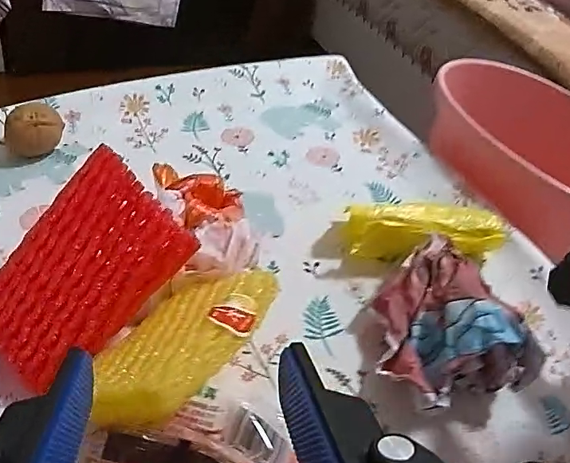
### closest to cam between the spot at (213, 125) and the spot at (542, 417)? Answer in a sentence.
Between the spot at (213, 125) and the spot at (542, 417), the one that comes first in depth is the spot at (542, 417).

### What distance is the spot at (101, 171) from the camera at? Answer in a sentence.
The range from the camera to the spot at (101, 171) is 18.7 centimeters.

### Any idea how far the spot at (288, 193) is from the spot at (176, 422)? Answer in a sentence.
The distance of the spot at (288, 193) from the spot at (176, 422) is about 16.7 centimeters.

### Does the spot at (288, 193) lie beyond 50 centimeters of the camera? Answer yes or no.
No.

### What is the depth value of the spot at (254, 123)? Answer in a sentence.
The image puts the spot at (254, 123) at a depth of 33.7 centimeters.

